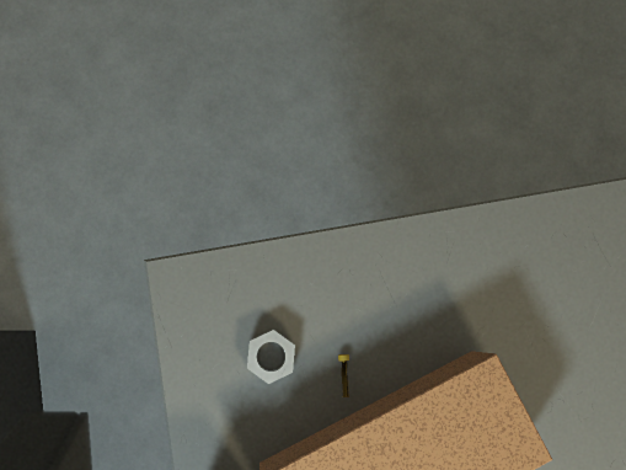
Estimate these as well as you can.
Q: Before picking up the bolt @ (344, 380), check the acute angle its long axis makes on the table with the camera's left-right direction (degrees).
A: 88
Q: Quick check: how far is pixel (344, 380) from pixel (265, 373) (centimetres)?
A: 5.8
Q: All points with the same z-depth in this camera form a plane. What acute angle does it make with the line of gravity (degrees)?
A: 81
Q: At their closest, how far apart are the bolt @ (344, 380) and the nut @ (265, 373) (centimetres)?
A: 3.2
